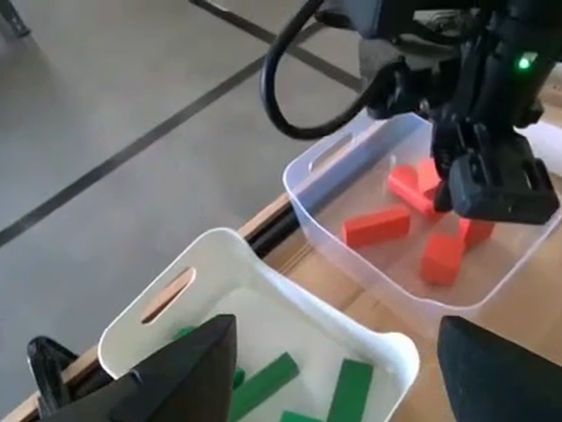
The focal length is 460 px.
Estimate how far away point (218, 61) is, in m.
2.198
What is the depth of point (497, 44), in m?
0.244
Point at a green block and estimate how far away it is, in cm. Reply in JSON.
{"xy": [356, 374], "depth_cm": 35.4}
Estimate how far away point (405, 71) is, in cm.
26.2
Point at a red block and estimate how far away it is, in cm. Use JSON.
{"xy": [368, 228], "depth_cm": 41.9}
